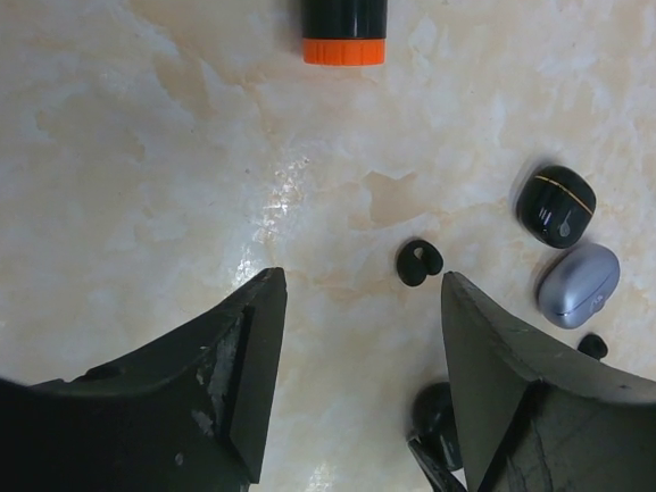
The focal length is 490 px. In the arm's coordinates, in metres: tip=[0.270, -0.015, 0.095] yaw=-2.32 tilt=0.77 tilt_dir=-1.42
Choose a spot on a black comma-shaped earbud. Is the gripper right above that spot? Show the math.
Black comma-shaped earbud: pixel (420, 264)
Going straight down, the gripper lands at: (263, 217)
Gap right in the image ~ 0.081 m
Gap up in the image ~ -0.036 m
Image right, in the arm's axes = (cos(yaw), sin(yaw)) = (cos(-2.32), sin(-2.32)) = (-0.681, -0.732)
Image up, in the arm's axes = (-sin(yaw), cos(yaw)) = (0.732, -0.681)
Move = gap right * image right + gap up * image up = 0.081 * (-0.681, -0.732) + (-0.036) * (0.732, -0.681) = (-0.082, -0.035) m
Target = tip + move = (0.270, -0.015) + (-0.082, -0.035) = (0.188, -0.050) m
Distance to move = sqrt((-0.082)**2 + (-0.035)**2) = 0.089 m
Lined up (within 0.02 m)? 0.089 >= 0.02, so no
